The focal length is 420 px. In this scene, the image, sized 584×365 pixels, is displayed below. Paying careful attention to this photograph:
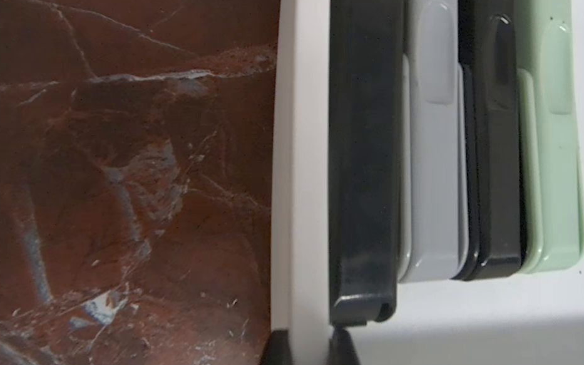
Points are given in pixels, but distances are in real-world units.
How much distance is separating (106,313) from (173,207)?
3.9cm

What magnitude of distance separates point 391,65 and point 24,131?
124 mm

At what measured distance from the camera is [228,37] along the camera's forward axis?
160 millimetres

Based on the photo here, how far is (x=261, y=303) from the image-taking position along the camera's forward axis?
0.169 meters

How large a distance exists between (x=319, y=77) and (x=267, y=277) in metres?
0.099

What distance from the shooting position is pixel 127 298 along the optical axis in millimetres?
155

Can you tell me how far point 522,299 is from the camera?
0.637 ft

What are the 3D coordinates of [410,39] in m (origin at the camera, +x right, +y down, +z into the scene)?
(0.042, -0.048, 0.142)

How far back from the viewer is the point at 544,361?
19.3 centimetres

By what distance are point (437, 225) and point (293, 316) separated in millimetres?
81

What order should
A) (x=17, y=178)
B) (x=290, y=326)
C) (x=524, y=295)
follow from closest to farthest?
(x=290, y=326), (x=17, y=178), (x=524, y=295)

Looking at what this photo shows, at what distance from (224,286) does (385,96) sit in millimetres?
88

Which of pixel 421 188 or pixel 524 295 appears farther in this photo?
pixel 524 295

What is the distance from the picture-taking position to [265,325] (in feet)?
0.558

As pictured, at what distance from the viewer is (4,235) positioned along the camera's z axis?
0.471ft

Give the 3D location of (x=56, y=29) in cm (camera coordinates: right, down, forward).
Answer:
(-8.1, -5.0, 14.3)

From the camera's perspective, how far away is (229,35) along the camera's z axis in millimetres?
160

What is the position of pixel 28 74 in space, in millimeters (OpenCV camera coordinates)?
(-89, -35, 142)

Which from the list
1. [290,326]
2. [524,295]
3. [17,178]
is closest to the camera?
[290,326]

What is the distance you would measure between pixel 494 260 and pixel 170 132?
12.7 centimetres

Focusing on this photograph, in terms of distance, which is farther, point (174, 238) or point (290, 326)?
point (174, 238)

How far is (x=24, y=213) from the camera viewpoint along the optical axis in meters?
0.145

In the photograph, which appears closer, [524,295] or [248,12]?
[248,12]
